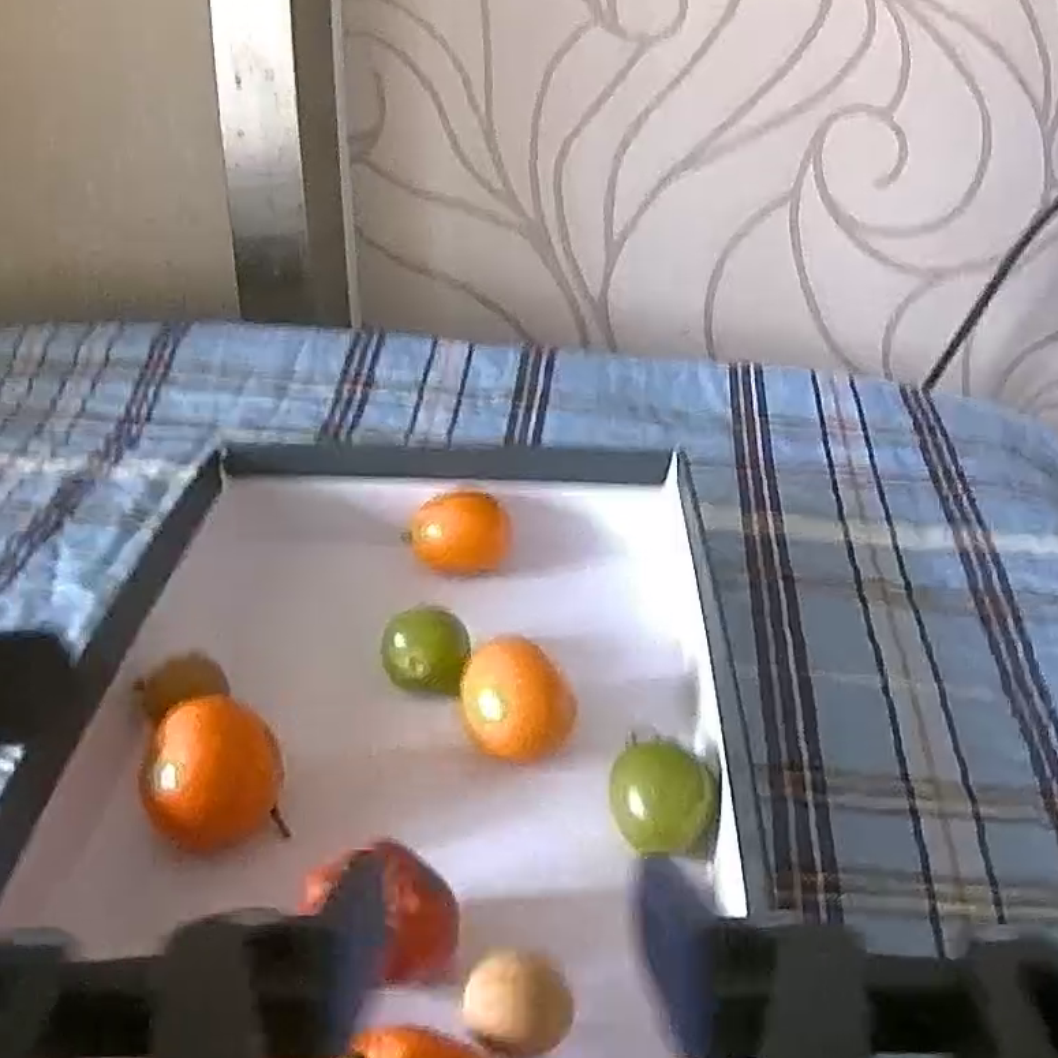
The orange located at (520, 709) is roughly 29 mm across.
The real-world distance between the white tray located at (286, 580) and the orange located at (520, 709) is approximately 125 mm.
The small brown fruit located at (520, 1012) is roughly 23 mm across.
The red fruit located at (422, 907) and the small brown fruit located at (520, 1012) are 30 mm apart.
